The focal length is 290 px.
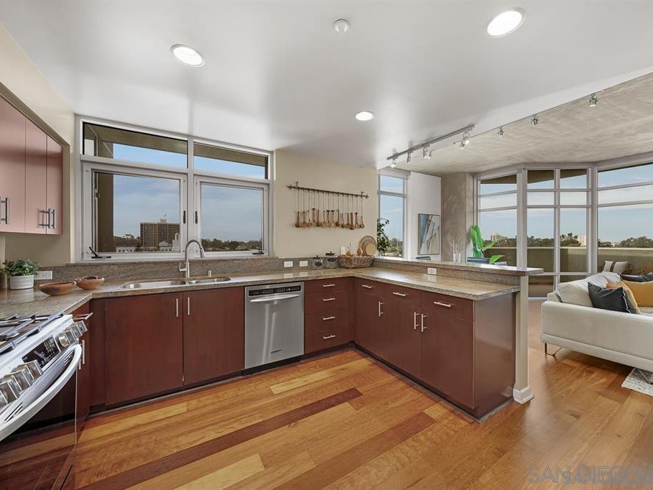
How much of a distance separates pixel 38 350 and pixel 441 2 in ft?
7.93

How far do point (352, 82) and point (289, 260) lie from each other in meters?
2.25

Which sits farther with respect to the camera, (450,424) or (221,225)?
(221,225)

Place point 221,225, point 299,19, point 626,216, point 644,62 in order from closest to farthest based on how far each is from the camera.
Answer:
1. point 299,19
2. point 644,62
3. point 221,225
4. point 626,216

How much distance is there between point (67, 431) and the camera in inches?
55.6

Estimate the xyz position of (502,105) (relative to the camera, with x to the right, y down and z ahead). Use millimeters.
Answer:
(1537, -1212, 2459)

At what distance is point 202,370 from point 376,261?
2451 millimetres

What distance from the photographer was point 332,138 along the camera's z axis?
128 inches

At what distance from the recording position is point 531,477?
1.55 meters

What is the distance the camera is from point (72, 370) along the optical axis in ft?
4.48

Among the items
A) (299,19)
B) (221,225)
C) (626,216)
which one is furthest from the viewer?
(626,216)

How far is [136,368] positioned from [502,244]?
697cm

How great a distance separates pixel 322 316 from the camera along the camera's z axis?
3189 millimetres

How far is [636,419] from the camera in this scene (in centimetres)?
199

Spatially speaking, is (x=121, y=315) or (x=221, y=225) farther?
(x=221, y=225)

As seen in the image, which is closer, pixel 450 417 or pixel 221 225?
pixel 450 417

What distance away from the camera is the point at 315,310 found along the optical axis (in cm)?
314

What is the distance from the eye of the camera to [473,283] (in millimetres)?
2473

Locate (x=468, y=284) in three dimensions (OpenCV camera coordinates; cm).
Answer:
(121, 34, 239)

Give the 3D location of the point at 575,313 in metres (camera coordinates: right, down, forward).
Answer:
(2.55, 0.70, 2.87)

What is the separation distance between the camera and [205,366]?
2.54 metres

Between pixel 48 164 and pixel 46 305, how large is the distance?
1.14 meters

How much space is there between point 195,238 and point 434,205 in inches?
213
